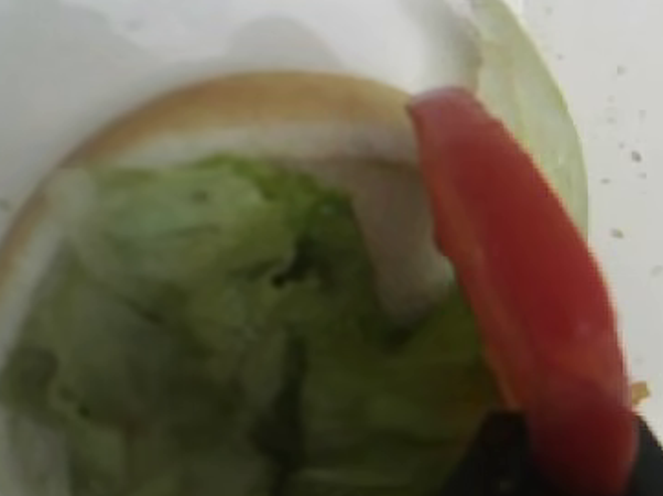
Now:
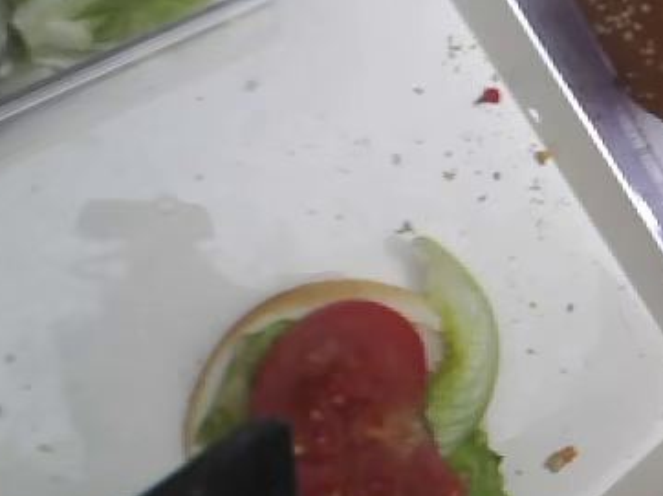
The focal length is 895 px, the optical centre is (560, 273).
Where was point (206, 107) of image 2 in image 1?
out of view
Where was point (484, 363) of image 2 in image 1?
hidden
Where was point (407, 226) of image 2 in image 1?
out of view
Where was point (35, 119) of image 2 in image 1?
out of view
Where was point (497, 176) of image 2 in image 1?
out of view
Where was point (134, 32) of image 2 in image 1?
out of view
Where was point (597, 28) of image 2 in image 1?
out of view
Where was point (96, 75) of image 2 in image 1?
out of view
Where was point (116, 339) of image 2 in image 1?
out of view
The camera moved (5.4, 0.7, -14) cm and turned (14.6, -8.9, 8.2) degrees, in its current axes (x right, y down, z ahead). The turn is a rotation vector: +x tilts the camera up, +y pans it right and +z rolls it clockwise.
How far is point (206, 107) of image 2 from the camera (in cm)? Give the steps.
Same point in image 1: out of view, so can't triangulate
Depth by eye ≈ 27.7 cm
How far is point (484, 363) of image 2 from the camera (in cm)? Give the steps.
Same point in image 1: hidden, so can't triangulate
Depth by eye ≈ 29.3 cm
